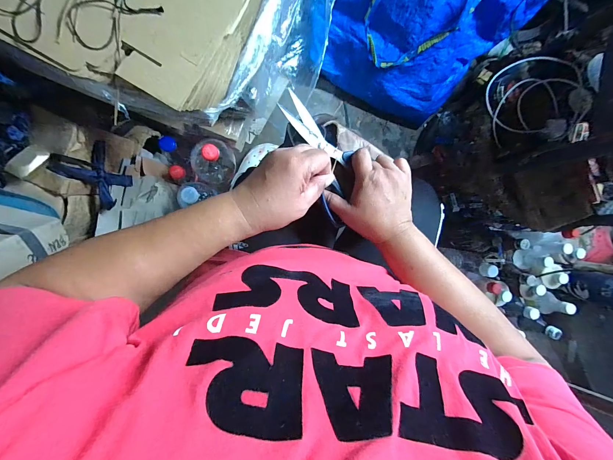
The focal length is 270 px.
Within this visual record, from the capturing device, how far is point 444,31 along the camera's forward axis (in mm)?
590

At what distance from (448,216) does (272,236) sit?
0.67 m

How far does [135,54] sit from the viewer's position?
12.88 inches

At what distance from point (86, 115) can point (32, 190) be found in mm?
154

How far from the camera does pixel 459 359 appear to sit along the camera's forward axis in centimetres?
19.7

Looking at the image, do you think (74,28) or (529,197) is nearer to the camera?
(74,28)

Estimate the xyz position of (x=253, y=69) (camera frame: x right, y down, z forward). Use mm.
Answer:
(-77, -231, 391)

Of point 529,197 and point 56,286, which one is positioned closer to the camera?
point 56,286

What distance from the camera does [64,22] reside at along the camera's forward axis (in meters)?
0.31

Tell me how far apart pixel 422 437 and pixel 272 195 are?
213 millimetres

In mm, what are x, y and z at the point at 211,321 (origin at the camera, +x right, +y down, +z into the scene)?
(-63, 60, 179)

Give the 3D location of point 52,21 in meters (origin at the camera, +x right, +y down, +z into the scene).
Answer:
(-0.287, -0.236, 0.307)

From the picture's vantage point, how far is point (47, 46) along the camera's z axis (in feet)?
1.01

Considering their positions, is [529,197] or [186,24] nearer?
[186,24]

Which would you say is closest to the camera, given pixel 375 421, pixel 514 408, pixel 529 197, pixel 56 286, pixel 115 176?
pixel 375 421

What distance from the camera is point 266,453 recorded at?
13.0 cm

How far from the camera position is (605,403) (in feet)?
2.64

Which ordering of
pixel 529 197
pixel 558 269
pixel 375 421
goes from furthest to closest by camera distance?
pixel 558 269
pixel 529 197
pixel 375 421

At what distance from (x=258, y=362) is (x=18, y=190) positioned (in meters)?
0.48

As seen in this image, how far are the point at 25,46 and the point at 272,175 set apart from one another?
1.052 ft

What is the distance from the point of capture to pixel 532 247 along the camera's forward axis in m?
0.82

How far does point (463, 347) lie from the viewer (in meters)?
0.20

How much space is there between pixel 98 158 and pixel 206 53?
26.0cm
